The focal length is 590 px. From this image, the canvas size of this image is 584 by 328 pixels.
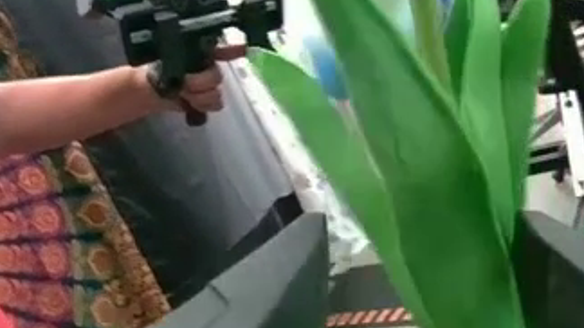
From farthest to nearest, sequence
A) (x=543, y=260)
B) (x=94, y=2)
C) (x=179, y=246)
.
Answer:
(x=179, y=246) → (x=94, y=2) → (x=543, y=260)

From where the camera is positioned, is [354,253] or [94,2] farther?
[354,253]

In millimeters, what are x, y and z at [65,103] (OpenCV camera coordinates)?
(-282, -77, 773)

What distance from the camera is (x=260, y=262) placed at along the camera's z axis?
0.272ft

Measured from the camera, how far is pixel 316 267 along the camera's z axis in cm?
8.9

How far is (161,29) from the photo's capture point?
66.3cm

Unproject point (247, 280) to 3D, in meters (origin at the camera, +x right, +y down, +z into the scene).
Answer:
(-0.005, 0.015, 0.077)

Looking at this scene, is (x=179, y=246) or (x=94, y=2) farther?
(x=179, y=246)

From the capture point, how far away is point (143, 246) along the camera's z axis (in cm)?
251.2

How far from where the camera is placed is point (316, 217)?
0.336 feet

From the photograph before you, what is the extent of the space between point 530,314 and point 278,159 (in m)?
3.35

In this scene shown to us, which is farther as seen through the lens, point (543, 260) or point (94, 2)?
point (94, 2)

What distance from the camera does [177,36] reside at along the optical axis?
2.193 feet

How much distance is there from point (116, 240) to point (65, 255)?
0.699 ft

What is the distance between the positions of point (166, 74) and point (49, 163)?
1622 mm

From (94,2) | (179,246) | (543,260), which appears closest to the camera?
(543,260)

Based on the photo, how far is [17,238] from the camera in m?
1.98

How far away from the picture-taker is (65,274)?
2.11 metres

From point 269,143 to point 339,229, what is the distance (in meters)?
0.71

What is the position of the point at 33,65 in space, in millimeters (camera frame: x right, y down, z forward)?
(-897, -348, 2152)

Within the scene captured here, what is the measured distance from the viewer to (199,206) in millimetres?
2840

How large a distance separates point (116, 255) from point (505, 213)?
2.34 m

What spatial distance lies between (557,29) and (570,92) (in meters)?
0.09
